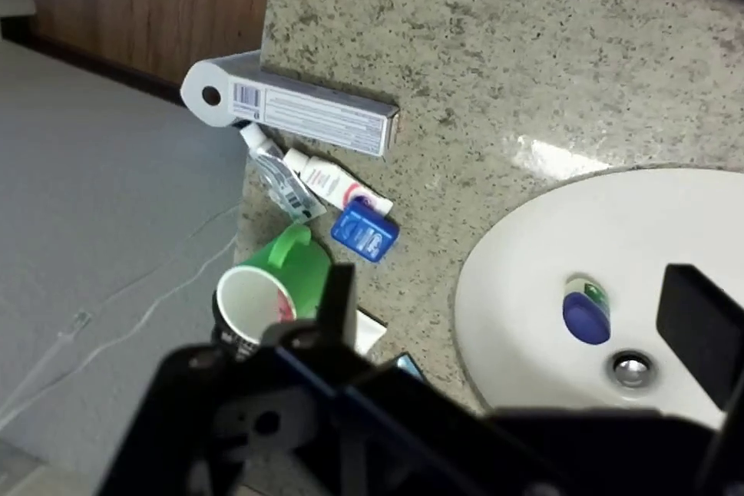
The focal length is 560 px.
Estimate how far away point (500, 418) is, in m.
0.095
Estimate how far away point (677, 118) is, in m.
0.392
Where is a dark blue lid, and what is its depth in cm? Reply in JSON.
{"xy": [589, 325], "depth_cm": 45.2}
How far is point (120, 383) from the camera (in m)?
0.661
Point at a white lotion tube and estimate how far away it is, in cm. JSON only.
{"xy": [332, 183], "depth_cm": 48.9}
